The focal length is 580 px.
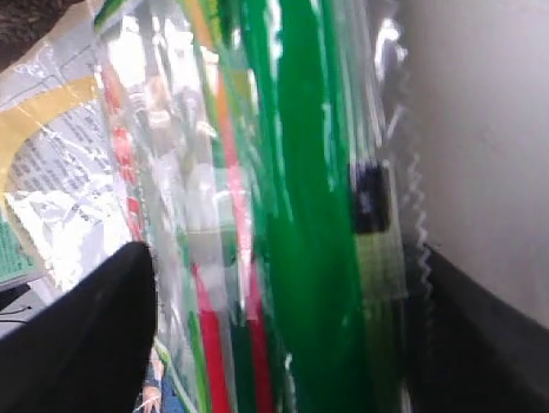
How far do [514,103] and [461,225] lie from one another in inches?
1.61

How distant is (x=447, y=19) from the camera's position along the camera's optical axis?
0.516ft

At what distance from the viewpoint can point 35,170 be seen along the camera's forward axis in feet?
1.056

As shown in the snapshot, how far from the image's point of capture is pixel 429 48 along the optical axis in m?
0.164

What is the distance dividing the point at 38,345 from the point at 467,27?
130mm

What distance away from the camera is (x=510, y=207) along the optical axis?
16.0 centimetres

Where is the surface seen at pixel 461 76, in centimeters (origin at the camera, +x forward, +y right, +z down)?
(15.9, 5.1, -3.6)

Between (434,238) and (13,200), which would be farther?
(13,200)

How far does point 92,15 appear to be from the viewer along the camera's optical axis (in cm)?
27.7

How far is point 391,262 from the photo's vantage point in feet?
0.310

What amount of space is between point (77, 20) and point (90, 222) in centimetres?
10.6

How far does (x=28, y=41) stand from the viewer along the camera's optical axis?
1.035 ft

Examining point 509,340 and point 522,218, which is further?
point 522,218

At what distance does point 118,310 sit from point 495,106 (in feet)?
0.367

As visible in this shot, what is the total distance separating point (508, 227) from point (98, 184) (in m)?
0.213

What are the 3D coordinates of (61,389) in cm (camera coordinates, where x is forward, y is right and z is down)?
(6.9, -2.4, 2.1)

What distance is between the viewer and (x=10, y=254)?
14.99 inches

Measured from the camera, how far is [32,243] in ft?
1.108

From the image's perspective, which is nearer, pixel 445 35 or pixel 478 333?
pixel 478 333

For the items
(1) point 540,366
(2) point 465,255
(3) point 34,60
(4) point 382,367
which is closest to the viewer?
(1) point 540,366

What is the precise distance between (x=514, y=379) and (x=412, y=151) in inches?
4.64

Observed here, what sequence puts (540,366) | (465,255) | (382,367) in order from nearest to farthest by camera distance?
(540,366) < (382,367) < (465,255)

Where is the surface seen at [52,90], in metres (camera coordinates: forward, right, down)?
(0.301, -0.117, -0.061)
